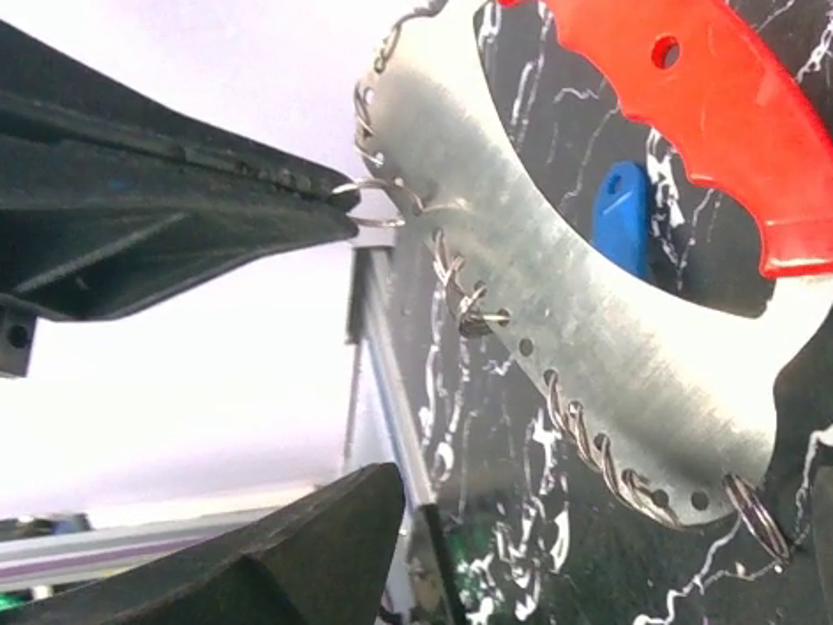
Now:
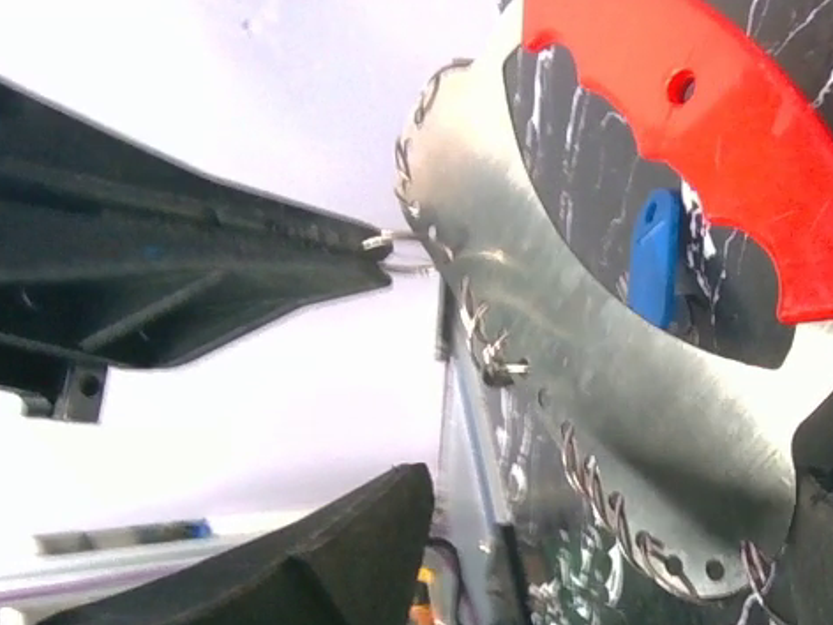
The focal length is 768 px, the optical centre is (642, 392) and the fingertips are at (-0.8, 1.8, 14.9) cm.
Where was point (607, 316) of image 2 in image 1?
[591, 268]
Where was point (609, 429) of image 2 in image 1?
[594, 375]
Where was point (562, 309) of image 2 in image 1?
[542, 262]
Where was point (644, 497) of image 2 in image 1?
[629, 437]
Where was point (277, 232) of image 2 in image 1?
[248, 174]
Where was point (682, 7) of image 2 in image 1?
out of view
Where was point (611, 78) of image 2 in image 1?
[592, 38]
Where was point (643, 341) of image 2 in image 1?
[627, 292]
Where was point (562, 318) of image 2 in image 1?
[542, 271]
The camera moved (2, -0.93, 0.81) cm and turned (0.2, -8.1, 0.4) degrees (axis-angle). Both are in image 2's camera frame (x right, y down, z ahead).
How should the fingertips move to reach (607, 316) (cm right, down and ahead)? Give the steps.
In image 1: (591, 268)
Lens distortion: small
With the camera's turn undone = (591, 268) rotated by (-0.2, 8.1, -0.4) degrees = (699, 271)
Shift in x = 699 - 607 = 92 px
Pixels from centre = 699 - 642 = 57 px
Depth = (focal length * move right - pixels from centre * move ahead) / shift = (768 * 2 - 57 * 0.81) / 92 = (1536 - 46.17) / 92 = 1489.83 / 92 = 16.2 cm
Right of the camera = (x - centre x) * depth / focal length = (607 - 642) * 16.2 / 768 = -0.7 cm
Down from the camera = (y - centre y) * depth / focal length = (316 - 392) * 16.2 / 768 = -1.6 cm
Offset = (right, down, depth) - fingertips = (-0.7, -1.6, 16.2) - (-0.8, 1.8, 14.9) = (0.1, -3.4, 1.3) cm
If I closed now, would that point be between the fingertips? no
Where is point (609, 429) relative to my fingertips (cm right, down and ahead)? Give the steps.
In image 1: (594, 375)
Lens distortion: small
With the camera's turn undone = (594, 375) rotated by (-0.2, 8.1, -0.4) degrees = (703, 378)
Shift in x = 703 - 609 = 94 px
Pixels from centre = 703 - 642 = 61 px
Depth = (focal length * move right - pixels from centre * move ahead) / shift = (768 * 2 - 61 * 0.81) / 94 = (1536 - 49.41) / 94 = 1486.59 / 94 = 15.8 cm
Right of the camera = (x - centre x) * depth / focal length = (609 - 642) * 15.8 / 768 = -0.7 cm
Down from the camera = (y - centre y) * depth / focal length = (429 - 392) * 15.8 / 768 = 0.8 cm
Offset = (right, down, depth) - fingertips = (-0.7, 0.8, 15.8) - (-0.8, 1.8, 14.9) = (0.1, -1.0, 0.9) cm
If I closed now, would that point be between the fingertips? maybe
